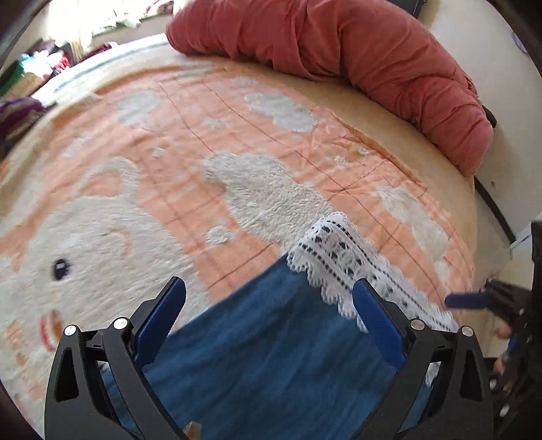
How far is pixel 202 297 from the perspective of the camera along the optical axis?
0.493 ft

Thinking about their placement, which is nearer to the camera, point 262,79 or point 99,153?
point 99,153

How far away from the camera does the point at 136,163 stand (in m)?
0.215

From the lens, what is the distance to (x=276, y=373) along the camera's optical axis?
0.114 m

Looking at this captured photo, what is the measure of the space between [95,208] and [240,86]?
34.4 cm

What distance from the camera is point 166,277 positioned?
15.4 centimetres

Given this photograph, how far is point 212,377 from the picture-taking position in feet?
0.350

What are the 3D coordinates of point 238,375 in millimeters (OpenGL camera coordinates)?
(-20, -101, -111)

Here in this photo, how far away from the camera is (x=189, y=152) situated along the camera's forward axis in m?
0.235

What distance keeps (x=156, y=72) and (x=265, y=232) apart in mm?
514

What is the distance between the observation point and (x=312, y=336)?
0.430 feet

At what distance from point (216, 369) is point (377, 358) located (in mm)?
122

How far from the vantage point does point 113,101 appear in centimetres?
29.0

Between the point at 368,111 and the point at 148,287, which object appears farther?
the point at 368,111

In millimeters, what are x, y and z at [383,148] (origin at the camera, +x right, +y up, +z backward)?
(179, 118, -276)

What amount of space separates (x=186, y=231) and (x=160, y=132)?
17.5cm

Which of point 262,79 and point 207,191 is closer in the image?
point 207,191

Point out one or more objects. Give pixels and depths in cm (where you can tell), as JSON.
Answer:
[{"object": "blue cloth", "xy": [271, 355], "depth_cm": 12.1}, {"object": "lace hem", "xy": [345, 257]}, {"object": "red rolled duvet", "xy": [338, 44]}]
